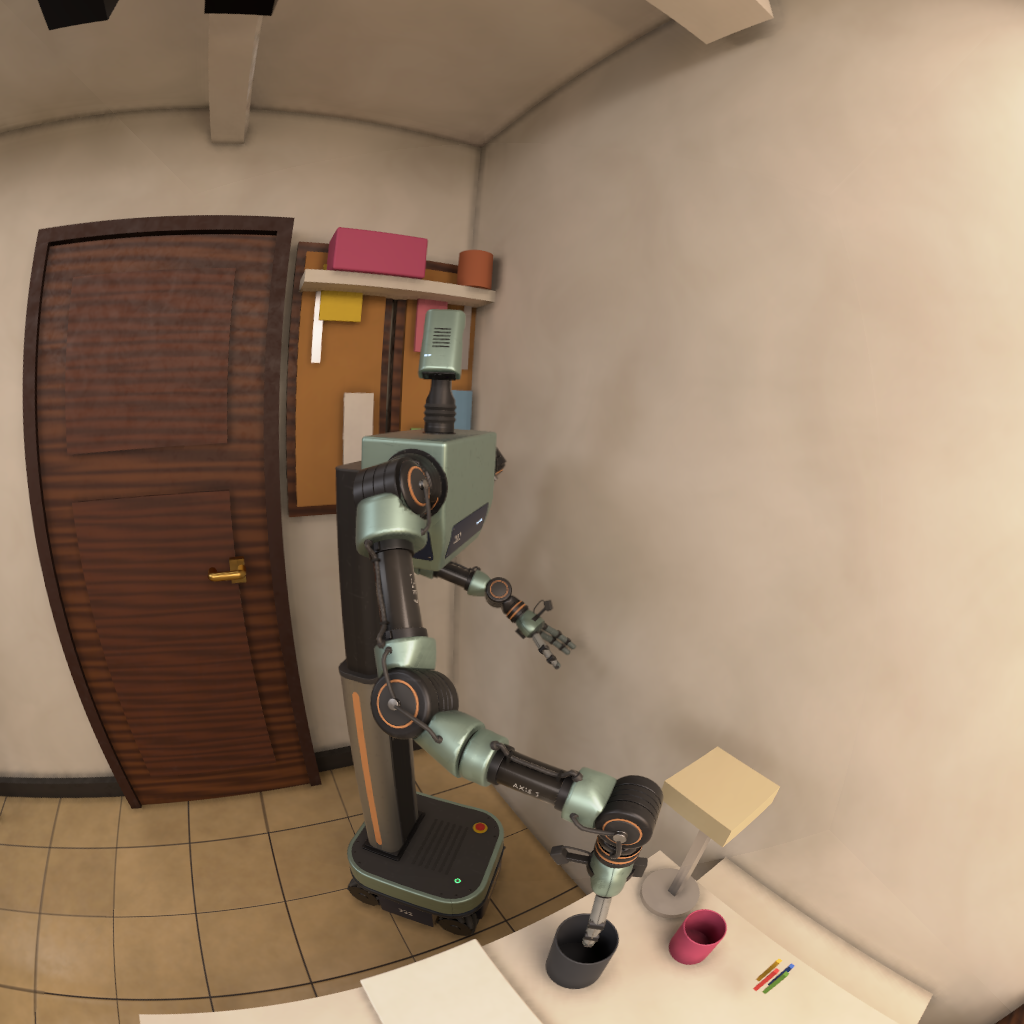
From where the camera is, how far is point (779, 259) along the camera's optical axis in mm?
661

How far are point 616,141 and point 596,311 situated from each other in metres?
0.490

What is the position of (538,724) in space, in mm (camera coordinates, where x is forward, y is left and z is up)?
(1465, -89, -713)

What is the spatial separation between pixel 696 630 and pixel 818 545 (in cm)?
33.2

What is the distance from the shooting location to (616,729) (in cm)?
113.4

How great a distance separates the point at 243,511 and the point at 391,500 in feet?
3.209

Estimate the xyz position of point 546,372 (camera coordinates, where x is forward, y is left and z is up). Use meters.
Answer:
(1.299, -0.099, 0.398)

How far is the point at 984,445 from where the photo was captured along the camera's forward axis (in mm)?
412

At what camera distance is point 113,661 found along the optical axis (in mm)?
1153

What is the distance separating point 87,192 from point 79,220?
106mm

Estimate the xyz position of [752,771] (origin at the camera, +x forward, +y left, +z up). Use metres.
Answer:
(0.618, -0.394, -0.425)

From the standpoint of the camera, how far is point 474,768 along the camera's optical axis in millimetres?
508

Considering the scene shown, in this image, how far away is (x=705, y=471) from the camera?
34.31 inches

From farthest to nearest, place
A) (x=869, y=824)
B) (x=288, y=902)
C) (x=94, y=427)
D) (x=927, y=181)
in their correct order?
(x=288, y=902)
(x=94, y=427)
(x=869, y=824)
(x=927, y=181)

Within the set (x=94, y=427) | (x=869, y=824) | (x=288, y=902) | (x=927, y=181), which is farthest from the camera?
(x=288, y=902)

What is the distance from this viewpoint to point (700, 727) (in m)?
0.896

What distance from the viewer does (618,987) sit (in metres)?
0.481

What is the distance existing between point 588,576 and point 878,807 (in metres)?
0.883

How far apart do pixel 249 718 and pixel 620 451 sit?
160.1 cm

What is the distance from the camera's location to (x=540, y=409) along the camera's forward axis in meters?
1.339

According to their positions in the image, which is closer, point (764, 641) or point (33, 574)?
point (764, 641)

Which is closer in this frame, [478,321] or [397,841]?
[397,841]

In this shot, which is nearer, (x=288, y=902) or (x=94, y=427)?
(x=94, y=427)
